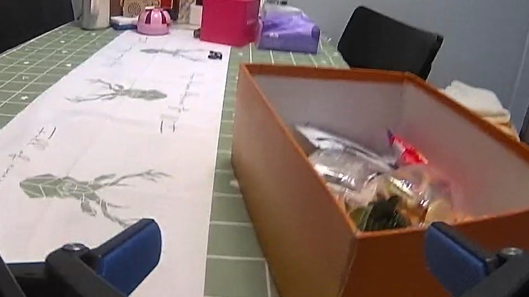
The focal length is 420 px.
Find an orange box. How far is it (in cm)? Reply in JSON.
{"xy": [335, 275], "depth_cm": 20.3}
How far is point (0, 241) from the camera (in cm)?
27.6
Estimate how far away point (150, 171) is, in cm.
42.5
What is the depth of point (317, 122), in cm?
49.1
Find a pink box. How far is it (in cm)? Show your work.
Pixel: (231, 15)
Endpoints: (202, 16), (259, 21)
Apparent size = sqrt((259 - 202)^2 + (21 - 16)^2) = 57 px
Actual size ≈ 14.4 cm
Depth = focal length * actual size / apparent size = 420 * 14.4 / 57 = 106.1 cm
